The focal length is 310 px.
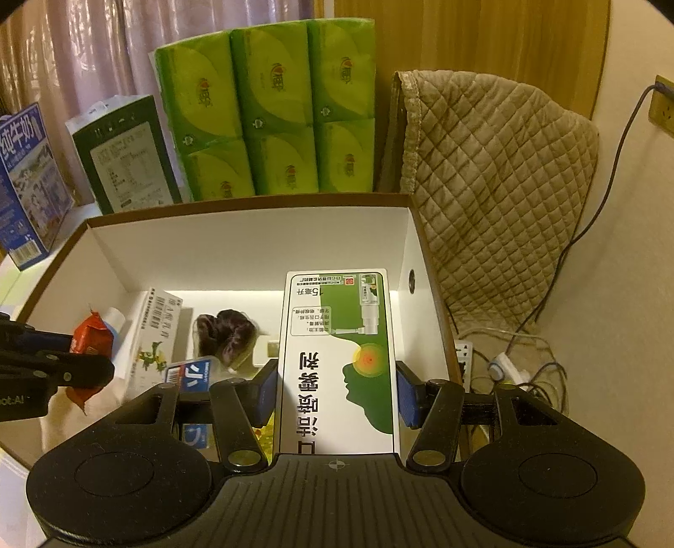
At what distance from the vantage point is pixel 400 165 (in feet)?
1.425

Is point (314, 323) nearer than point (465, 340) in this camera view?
Yes

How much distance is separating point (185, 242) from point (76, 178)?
4.857ft

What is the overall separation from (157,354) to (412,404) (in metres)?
0.236

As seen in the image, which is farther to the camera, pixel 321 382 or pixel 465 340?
pixel 465 340

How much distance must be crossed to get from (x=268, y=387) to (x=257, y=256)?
198 millimetres

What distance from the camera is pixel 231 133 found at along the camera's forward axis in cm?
30.4

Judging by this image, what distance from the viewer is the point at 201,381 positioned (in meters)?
0.221

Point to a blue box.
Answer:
(25, 186)

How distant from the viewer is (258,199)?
24.8cm

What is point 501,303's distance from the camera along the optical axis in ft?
2.092

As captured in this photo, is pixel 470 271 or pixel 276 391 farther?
pixel 470 271

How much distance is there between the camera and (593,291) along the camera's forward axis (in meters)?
0.478

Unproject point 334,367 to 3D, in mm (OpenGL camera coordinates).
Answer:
(-1, -30, -127)

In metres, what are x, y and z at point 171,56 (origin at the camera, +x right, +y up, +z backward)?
(-0.165, 0.236, -0.217)

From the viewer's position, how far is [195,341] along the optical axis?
255mm

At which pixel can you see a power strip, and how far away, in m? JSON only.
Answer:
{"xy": [501, 363], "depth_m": 0.549}

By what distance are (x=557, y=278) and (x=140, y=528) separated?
2.543 feet

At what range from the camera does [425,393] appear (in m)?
0.100
